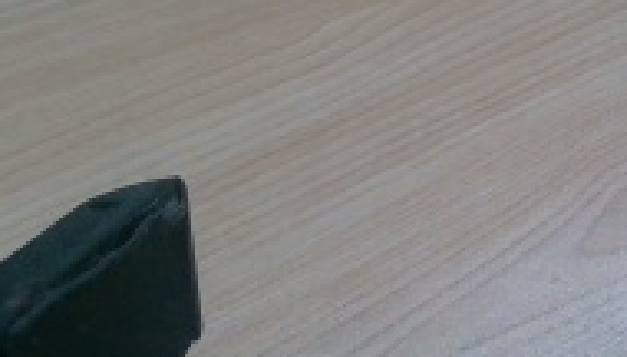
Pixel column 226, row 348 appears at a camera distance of 7 in.
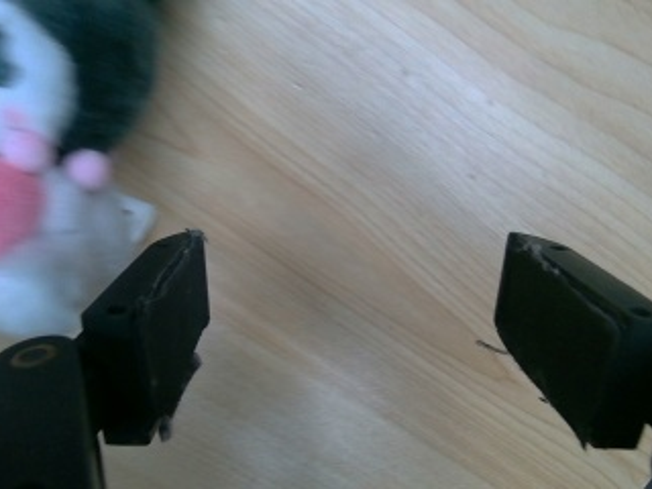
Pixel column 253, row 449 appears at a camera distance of 6 in.
